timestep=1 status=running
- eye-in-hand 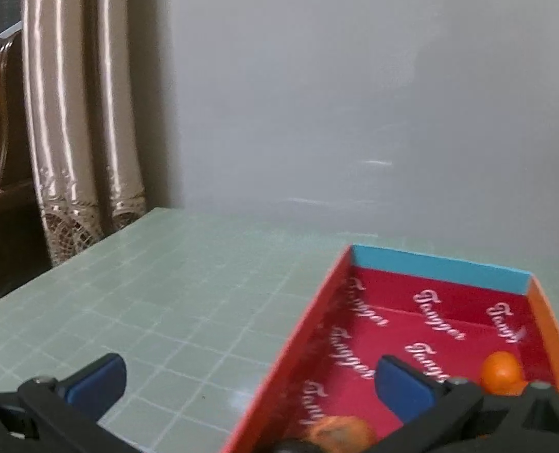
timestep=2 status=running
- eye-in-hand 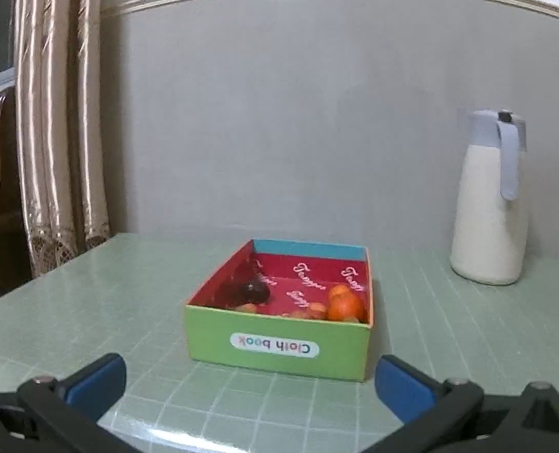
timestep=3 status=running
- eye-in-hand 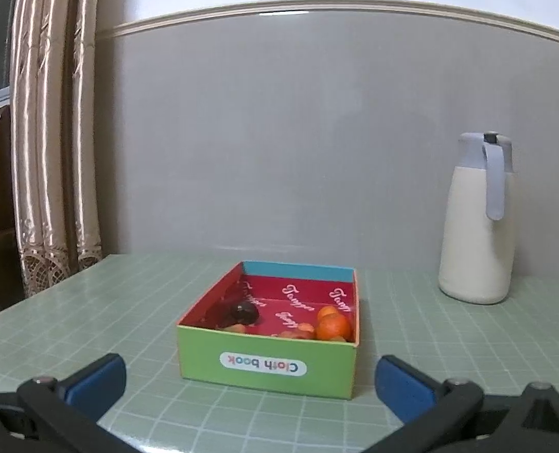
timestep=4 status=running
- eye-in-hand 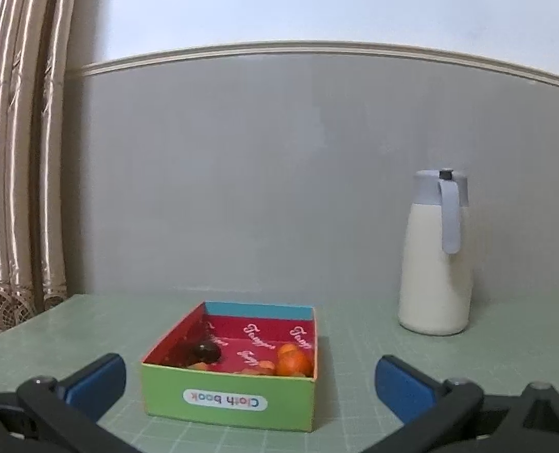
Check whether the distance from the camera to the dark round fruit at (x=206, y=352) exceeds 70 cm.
No.

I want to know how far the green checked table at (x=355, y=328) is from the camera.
61.4 cm.

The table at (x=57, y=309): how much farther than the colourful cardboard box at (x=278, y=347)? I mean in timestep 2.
11.0 cm.

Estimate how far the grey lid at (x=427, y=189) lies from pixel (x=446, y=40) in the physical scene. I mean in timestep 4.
43.7 cm.

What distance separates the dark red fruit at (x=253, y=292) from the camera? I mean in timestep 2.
45.4 cm.

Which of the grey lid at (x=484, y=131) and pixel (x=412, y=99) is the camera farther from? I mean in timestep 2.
Pixel (x=412, y=99).

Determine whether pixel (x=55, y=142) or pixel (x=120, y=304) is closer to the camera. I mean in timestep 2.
Pixel (x=120, y=304).

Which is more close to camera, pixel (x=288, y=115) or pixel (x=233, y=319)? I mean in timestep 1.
Pixel (x=233, y=319).

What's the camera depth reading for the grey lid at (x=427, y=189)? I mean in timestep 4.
57.5 cm.

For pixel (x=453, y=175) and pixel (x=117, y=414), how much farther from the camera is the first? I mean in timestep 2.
44.1 cm.

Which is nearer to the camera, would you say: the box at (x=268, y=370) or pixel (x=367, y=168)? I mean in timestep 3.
The box at (x=268, y=370).

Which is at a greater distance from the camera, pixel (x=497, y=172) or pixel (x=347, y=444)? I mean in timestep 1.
Pixel (x=497, y=172).

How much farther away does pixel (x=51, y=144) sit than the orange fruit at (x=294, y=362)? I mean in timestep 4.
31.9 cm.

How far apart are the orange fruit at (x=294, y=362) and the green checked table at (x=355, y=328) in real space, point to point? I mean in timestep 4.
24.5 cm.

